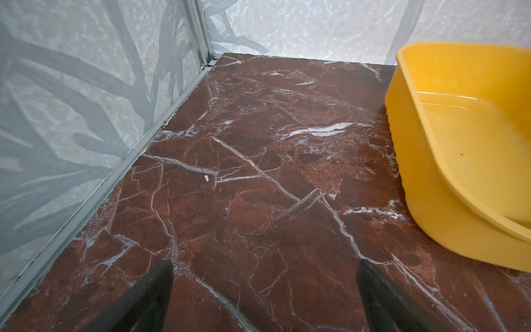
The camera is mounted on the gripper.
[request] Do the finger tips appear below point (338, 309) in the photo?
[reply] no
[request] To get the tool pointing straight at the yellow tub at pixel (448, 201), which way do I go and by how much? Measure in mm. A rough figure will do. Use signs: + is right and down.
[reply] [128, -9]
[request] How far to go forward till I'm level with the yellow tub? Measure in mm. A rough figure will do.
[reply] 41
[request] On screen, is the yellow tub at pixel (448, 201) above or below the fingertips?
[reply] above
